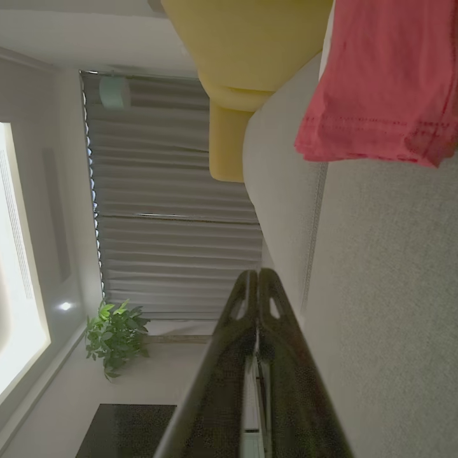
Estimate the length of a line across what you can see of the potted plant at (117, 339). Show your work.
True size ≈ 73.3 cm
Endpoints: (117, 307), (117, 376)
Size in the image = 376 - 307 = 69 px
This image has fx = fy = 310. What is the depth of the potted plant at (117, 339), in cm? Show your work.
Distance from the camera = focal length × true size / size in the image = 310 × 73.3 / 69 = 329.3 cm
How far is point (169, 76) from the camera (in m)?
3.170
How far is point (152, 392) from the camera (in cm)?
305.4
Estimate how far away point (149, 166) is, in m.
3.586
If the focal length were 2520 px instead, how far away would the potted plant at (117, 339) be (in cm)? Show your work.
Distance from the camera = focal length × true size / size in the image = 2520 × 73.3 / 69 = 2677.0 cm
